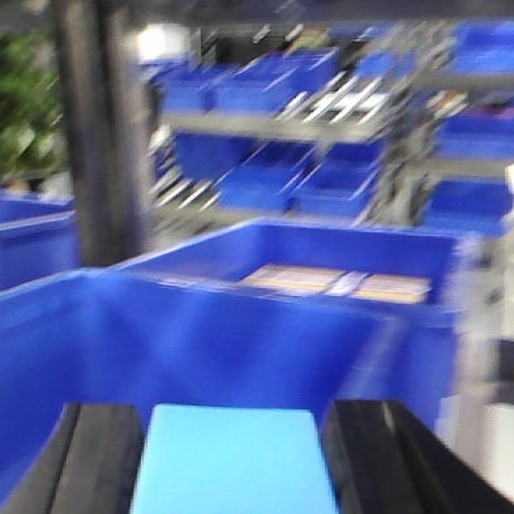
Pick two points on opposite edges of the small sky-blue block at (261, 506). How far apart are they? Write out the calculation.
Real size ~ 2.8 cm
Edges: (131, 506), (335, 506)
Size in pixels = 335 - 131 = 204 px
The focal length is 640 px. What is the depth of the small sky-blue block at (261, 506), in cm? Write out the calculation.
Depth = focal length * real size / size in pixels = 640 * 2.8 / 204 = 8.8 cm
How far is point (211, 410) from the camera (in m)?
0.111
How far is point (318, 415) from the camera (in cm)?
58.7
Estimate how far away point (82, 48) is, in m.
0.858
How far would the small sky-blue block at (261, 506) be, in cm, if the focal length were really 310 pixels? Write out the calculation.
Depth = focal length * real size / size in pixels = 310 * 2.8 / 204 = 4.3 cm
